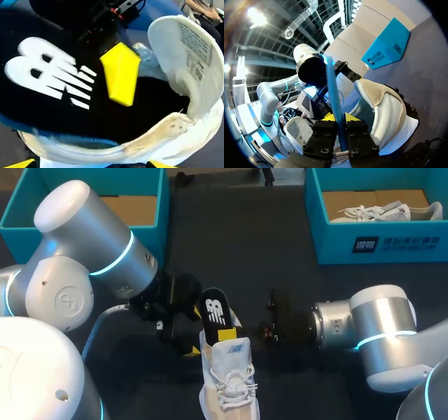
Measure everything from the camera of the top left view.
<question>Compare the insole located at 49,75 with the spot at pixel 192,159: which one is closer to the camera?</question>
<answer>The insole located at 49,75 is nearer the lens.</answer>
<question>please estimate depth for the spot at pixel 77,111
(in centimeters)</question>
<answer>The depth is 7.4 centimeters.</answer>
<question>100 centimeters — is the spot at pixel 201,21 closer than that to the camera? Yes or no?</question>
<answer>no</answer>
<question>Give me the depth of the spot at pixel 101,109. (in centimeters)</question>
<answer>Somewhere near 8.7 centimeters.</answer>
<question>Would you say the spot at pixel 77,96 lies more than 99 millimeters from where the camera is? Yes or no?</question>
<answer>no</answer>
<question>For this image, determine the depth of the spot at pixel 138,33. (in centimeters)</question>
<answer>Looks like 36.0 centimeters.</answer>
